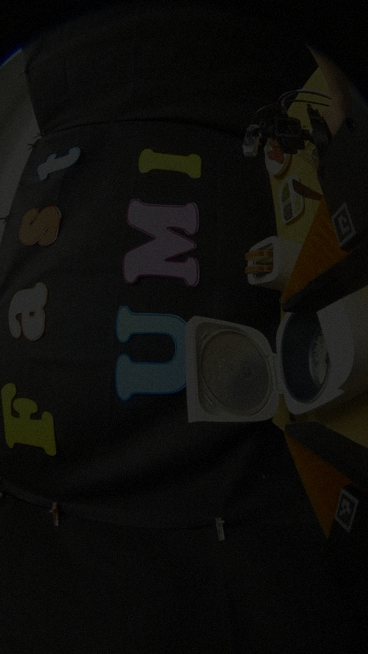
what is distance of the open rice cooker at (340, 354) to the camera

about 30.6cm

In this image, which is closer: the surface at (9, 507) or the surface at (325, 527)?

the surface at (325, 527)

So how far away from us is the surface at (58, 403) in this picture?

about 78.1cm

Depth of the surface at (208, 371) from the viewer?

about 50.3cm

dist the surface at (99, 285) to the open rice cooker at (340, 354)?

about 83.8cm

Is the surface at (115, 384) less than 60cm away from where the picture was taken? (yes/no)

no

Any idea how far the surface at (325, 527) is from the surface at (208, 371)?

about 43.6cm

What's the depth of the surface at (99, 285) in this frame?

about 84.7cm

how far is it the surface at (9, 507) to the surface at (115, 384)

about 83.6cm

